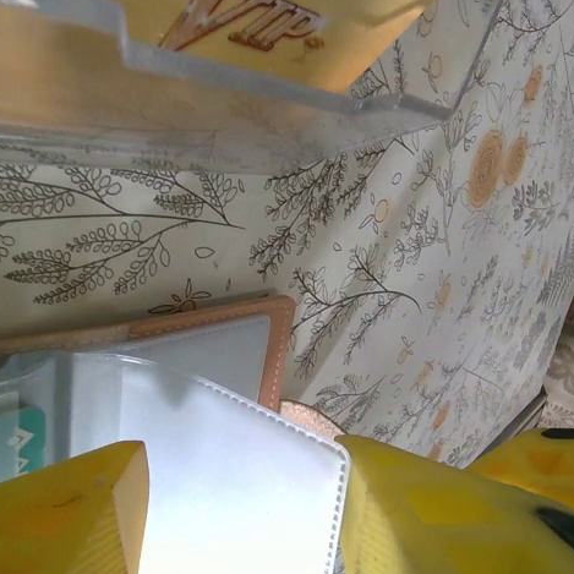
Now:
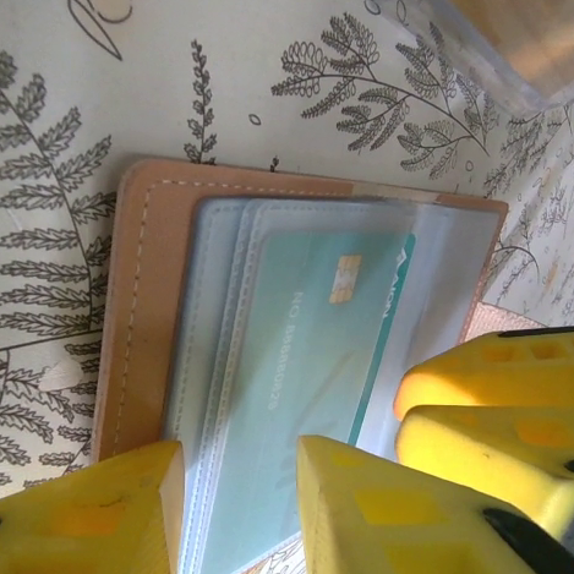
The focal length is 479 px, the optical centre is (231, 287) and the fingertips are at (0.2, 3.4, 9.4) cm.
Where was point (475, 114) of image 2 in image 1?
[183, 195]
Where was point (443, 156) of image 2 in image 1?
[135, 260]
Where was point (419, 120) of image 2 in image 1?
[47, 243]
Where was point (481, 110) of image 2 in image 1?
[196, 187]
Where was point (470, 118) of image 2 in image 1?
[174, 202]
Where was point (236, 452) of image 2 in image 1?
out of view
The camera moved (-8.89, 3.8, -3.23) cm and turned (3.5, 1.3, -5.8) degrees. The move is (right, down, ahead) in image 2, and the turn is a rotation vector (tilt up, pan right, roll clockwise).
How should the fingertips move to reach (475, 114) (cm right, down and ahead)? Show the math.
In image 1: (183, 195)
Lens distortion: small
With the camera's turn undone = (183, 195) rotated by (-3.5, -1.3, 5.8) degrees = (181, 220)
Parallax in x = 181 − 475 = -294 px
Pixels from centre = 181 − 231 = -50 px
Depth = (focal length × move right − pixels from centre × move ahead) ÷ parallax = (479 × (-8.89) − (-50) × (-3.23)) ÷ (-294) = (-4258.31 − 161.5) ÷ (-294) = -4419.81 ÷ (-294) = 15.0 cm
Right of the camera = (x − centre x) × depth ÷ focal length = (475 − 231) × 15.0 ÷ 479 = 7.6 cm
Down from the camera = (y − centre y) × depth ÷ focal length = (114 − 287) × 15.0 ÷ 479 = -5.4 cm
From the fingertips = (right, down, depth) − fingertips = (7.6, -5.4, 15.0) − (0.2, 3.4, 9.4) = (7.4, -8.8, 5.6) cm
Between the fingers? no
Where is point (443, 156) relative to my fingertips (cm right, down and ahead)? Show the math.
In image 1: (135, 260)
Lens distortion: small
With the camera's turn undone = (135, 260) rotated by (-3.5, -1.3, 5.8) degrees = (126, 279)
Parallax in x = 126 − 443 = -317 px
Pixels from centre = 126 − 231 = -105 px
Depth = (focal length × move right − pixels from centre × move ahead) ÷ parallax = (479 × (-8.89) − (-105) × (-3.23)) ÷ (-317) = (-4258.31 − 339.15) ÷ (-317) = -4597.46 ÷ (-317) = 14.5 cm
Right of the camera = (x − centre x) × depth ÷ focal length = (443 − 231) × 14.5 ÷ 479 = 6.4 cm
Down from the camera = (y − centre y) × depth ÷ focal length = (156 − 287) × 14.5 ÷ 479 = -4.0 cm
From the fingertips = (right, down, depth) − fingertips = (6.4, -4.0, 14.5) − (0.2, 3.4, 9.4) = (6.2, -7.4, 5.1) cm
Between the fingers? no
